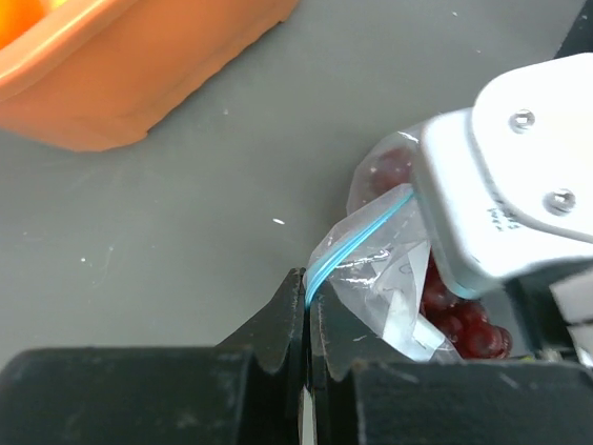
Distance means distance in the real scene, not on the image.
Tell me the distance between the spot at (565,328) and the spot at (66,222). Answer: Around 304 millimeters
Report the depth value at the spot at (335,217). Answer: Around 302 millimeters
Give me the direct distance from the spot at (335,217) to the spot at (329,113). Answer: Around 78 millimeters
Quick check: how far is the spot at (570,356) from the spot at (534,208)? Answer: Around 42 millimeters
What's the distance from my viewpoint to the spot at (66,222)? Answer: Around 294 millimeters
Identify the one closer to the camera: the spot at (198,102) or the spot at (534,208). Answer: The spot at (534,208)
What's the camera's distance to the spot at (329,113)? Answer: Around 306 millimeters
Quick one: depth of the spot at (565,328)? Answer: Around 92 millimeters
